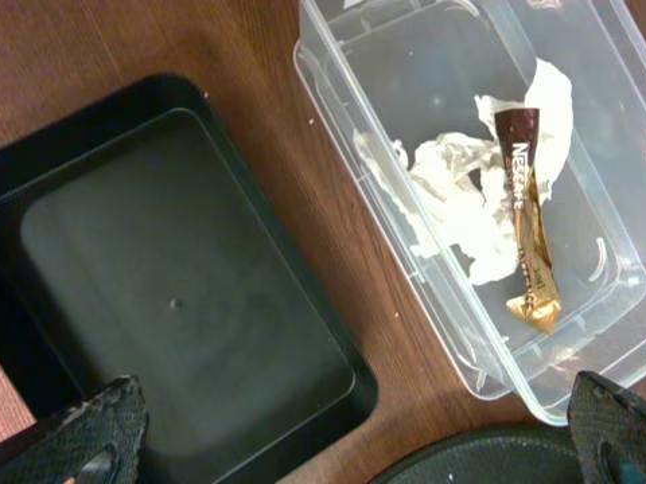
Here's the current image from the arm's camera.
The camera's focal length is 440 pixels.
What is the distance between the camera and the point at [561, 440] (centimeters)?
roughly 34.0 cm
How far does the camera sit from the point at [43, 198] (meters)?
roughly 0.323 m
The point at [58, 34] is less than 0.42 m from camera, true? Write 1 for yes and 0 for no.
1
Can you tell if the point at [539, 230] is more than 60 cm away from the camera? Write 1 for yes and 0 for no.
0
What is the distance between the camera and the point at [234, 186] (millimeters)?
roughly 333 mm
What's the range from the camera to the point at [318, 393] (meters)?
roughly 0.329 m
